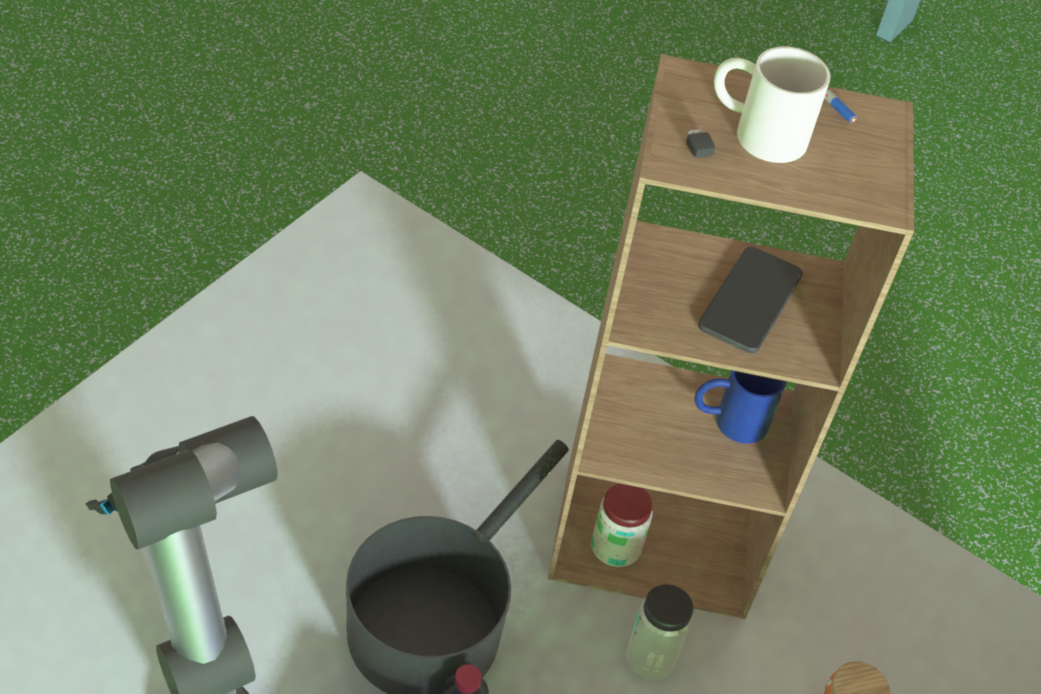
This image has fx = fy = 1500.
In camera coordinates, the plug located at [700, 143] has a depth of one hundred forty-five centimetres.
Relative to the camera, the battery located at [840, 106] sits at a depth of one hundred fifty-two centimetres.
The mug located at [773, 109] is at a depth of one hundred forty-two centimetres.
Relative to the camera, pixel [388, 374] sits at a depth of two hundred seventeen centimetres.
